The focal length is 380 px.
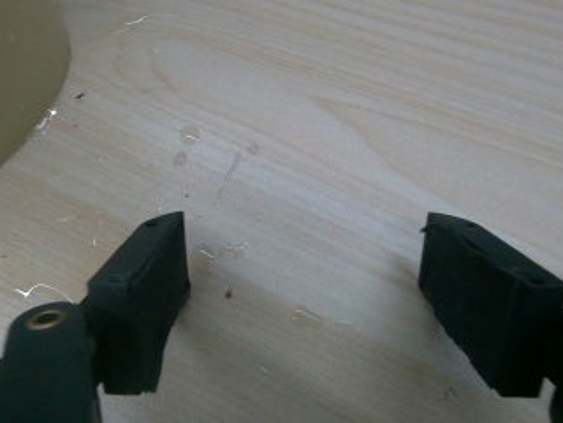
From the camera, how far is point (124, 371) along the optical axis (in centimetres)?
6.7

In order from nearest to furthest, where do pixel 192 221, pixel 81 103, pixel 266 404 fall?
pixel 266 404 < pixel 192 221 < pixel 81 103

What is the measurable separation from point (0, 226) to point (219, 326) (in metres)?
0.075

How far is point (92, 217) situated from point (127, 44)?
0.076m

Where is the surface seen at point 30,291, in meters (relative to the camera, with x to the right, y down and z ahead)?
(-0.071, 0.023, 0.105)

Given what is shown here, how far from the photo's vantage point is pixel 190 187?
4.76 inches

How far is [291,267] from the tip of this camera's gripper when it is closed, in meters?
0.008

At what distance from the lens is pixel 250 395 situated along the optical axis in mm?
95

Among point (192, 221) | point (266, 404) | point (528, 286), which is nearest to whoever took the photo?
point (528, 286)

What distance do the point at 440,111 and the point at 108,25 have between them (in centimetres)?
13.6

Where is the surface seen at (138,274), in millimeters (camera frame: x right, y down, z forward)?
(-25, 11, 67)

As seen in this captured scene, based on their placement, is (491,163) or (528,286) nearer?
(528,286)

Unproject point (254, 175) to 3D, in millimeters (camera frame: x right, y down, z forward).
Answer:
(-9, -12, 124)

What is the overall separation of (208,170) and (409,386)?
8.5 centimetres

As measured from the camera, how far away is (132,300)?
6.4 centimetres

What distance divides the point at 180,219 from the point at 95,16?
0.395 ft

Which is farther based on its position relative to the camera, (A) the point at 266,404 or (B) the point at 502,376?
(A) the point at 266,404

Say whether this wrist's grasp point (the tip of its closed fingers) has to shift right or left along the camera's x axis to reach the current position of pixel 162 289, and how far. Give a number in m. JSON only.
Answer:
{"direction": "left", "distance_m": 0.030}

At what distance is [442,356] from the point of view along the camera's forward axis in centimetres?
10.0

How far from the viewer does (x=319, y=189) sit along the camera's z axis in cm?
12.2

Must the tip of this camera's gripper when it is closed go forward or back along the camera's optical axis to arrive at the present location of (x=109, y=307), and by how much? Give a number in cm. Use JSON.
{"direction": "back", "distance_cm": 4.9}

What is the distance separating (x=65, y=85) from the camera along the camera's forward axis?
5.50 inches

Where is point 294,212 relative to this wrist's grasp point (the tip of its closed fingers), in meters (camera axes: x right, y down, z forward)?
(-0.001, -0.008, 0.005)

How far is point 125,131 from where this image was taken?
0.428 ft

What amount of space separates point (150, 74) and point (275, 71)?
0.047m

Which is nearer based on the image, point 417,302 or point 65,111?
point 417,302

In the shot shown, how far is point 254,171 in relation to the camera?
12.4 cm
